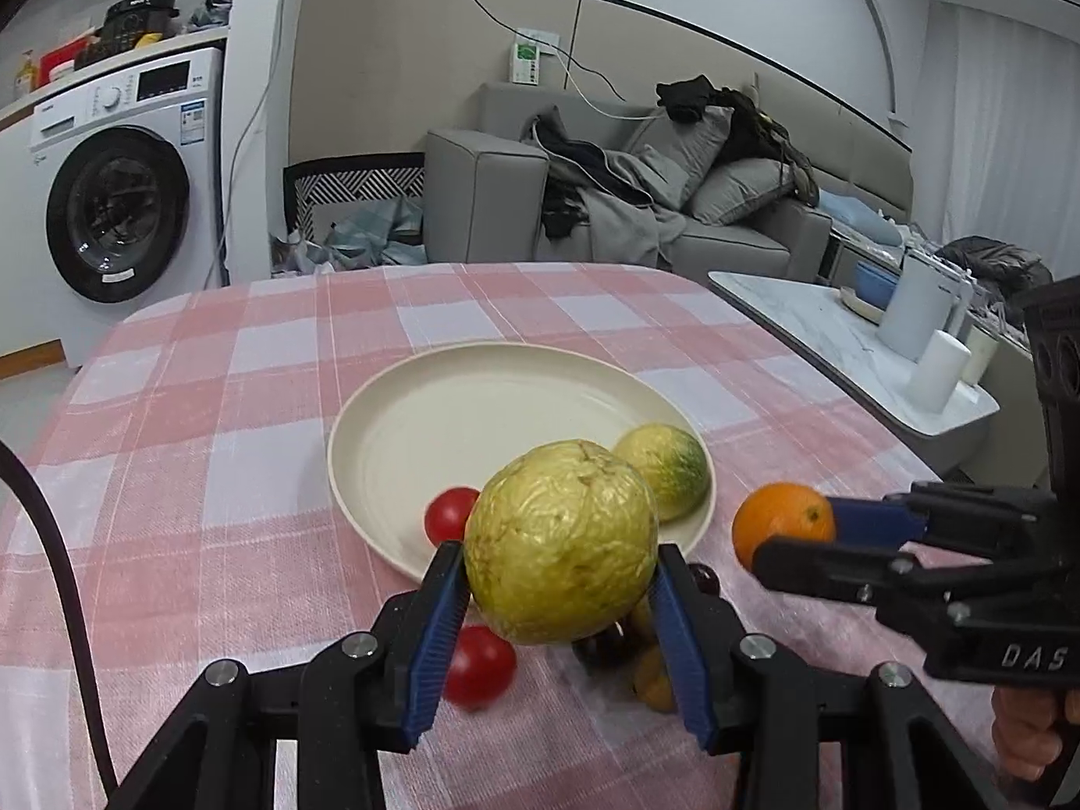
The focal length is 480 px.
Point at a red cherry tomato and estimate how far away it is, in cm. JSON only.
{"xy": [447, 512], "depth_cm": 19.2}
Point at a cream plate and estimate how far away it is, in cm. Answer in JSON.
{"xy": [438, 420], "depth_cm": 27.5}
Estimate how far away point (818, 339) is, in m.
0.779
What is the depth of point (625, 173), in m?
1.251
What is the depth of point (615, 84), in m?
1.586
